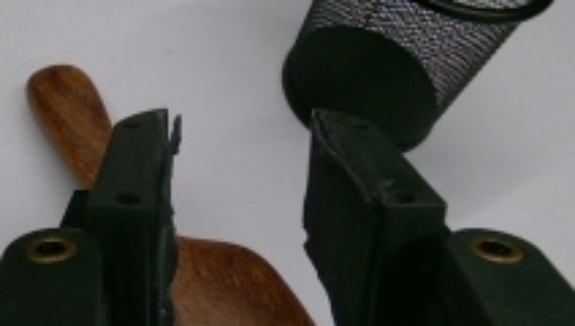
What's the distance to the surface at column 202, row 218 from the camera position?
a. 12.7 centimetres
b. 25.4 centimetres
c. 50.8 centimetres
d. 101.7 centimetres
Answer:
b. 25.4 centimetres
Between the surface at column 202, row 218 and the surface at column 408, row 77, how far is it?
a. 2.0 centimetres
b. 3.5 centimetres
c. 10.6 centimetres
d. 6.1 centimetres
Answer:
c. 10.6 centimetres
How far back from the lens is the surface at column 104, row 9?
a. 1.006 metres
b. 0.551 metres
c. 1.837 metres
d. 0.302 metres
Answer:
d. 0.302 metres
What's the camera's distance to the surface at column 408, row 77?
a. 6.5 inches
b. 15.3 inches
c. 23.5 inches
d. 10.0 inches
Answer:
d. 10.0 inches
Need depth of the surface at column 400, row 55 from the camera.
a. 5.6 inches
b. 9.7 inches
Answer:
b. 9.7 inches
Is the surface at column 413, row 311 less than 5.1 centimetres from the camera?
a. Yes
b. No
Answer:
b. No
